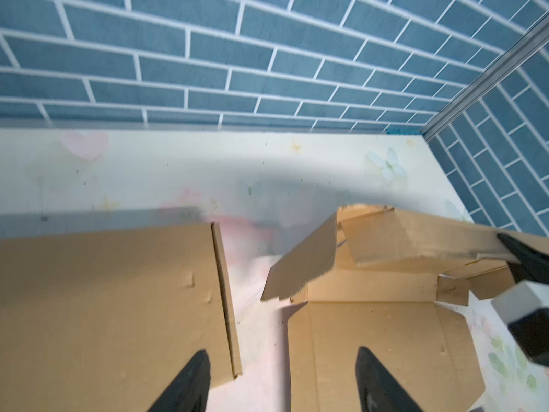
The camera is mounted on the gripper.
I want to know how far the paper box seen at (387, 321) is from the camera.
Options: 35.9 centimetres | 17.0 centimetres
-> 35.9 centimetres
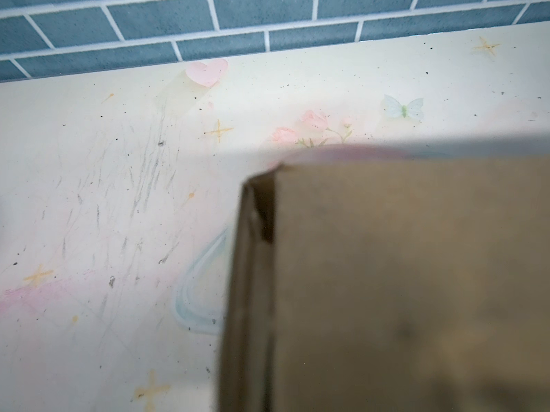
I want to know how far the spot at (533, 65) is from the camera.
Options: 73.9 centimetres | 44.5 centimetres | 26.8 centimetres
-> 26.8 centimetres
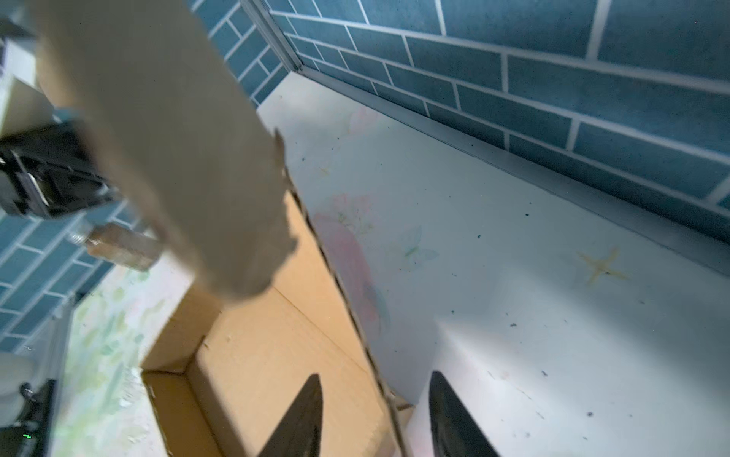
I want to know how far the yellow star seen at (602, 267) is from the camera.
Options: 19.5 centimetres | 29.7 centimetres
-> 19.5 centimetres
